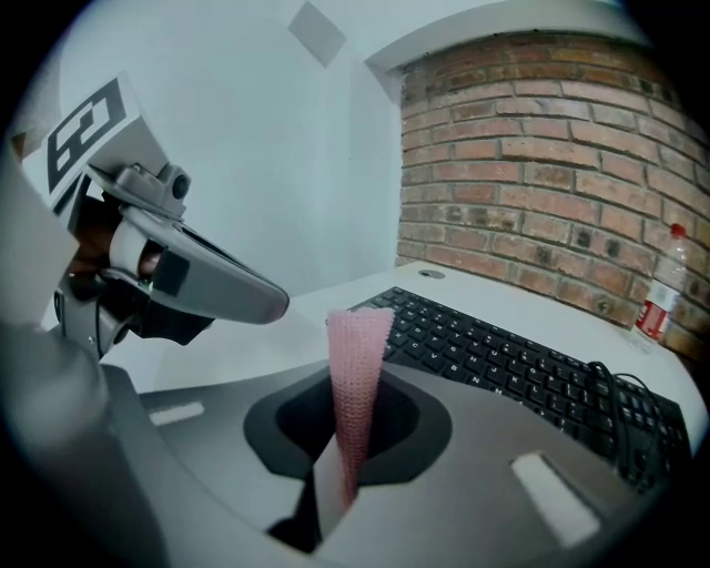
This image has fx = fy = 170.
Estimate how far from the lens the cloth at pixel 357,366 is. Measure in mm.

69

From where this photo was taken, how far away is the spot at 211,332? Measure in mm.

183

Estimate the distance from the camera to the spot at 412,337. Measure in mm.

149

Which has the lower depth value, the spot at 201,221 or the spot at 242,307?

spot at 242,307

